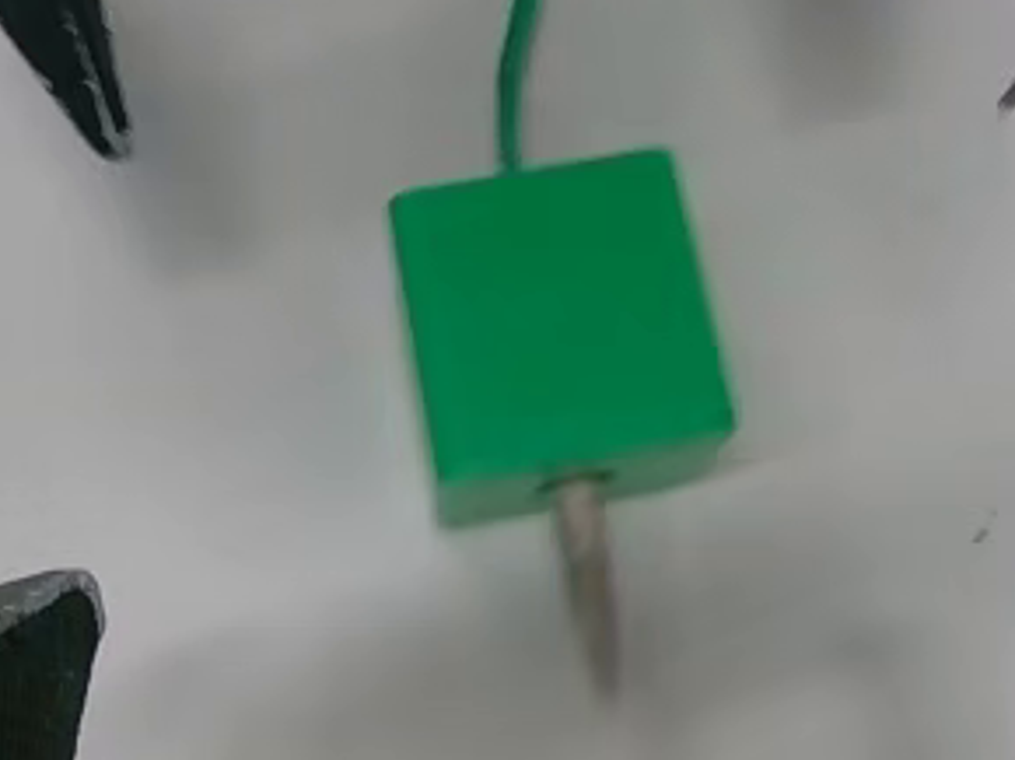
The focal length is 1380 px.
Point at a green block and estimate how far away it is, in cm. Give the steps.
Pixel: (558, 306)
Endpoints: (537, 169), (587, 469)
Size in the image = sqrt((587 - 537)**2 + (469 - 169)**2) = 304 px
Actual size ~ 3.0 cm
Depth = focal length * actual size / size in the image = 1380 * 3.0 / 304 = 13.6 cm
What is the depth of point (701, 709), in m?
0.145
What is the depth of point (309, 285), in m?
0.156
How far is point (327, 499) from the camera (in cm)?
15.1
